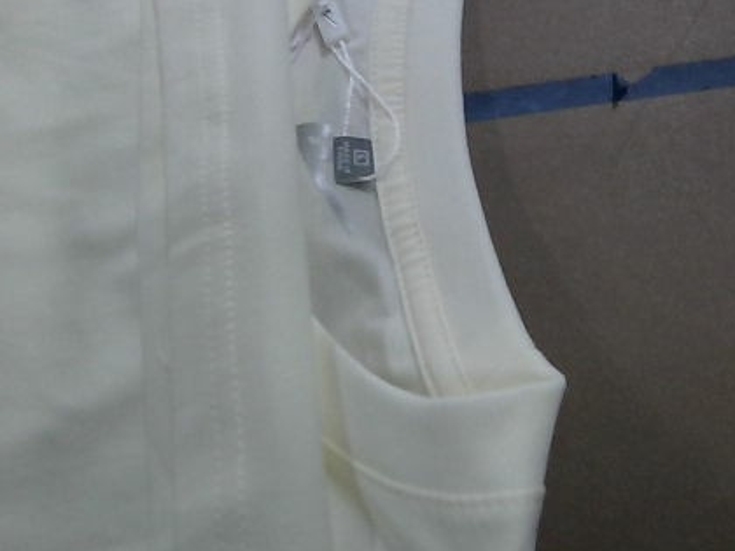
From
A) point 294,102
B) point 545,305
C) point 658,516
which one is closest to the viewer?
point 658,516

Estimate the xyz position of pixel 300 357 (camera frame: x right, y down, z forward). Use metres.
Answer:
(-0.016, 0.020, 0.203)

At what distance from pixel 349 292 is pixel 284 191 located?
32 mm

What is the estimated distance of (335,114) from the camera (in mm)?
235

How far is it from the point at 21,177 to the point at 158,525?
115 millimetres

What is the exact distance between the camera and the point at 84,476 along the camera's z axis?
0.727 ft

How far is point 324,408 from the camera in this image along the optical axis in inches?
7.89

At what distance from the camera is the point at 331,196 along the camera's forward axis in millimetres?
228

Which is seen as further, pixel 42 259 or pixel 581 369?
pixel 42 259

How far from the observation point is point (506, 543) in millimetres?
166

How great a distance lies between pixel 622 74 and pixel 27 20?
0.19m

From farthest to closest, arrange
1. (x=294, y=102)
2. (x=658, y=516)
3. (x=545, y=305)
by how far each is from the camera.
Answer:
(x=294, y=102) > (x=545, y=305) > (x=658, y=516)

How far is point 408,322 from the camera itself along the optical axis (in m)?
0.20

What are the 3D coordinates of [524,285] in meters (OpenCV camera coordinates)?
(0.042, 0.003, 0.217)

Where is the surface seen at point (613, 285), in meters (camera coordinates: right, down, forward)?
(0.066, 0.003, 0.213)

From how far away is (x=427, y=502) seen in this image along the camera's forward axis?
0.18m

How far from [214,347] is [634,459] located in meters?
0.11

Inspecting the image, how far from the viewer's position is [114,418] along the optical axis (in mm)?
224

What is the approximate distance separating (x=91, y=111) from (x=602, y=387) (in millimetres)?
173

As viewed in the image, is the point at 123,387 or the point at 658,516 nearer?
the point at 658,516

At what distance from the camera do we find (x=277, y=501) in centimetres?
19.1

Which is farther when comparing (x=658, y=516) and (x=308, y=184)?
(x=308, y=184)

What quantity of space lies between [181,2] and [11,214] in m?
0.08
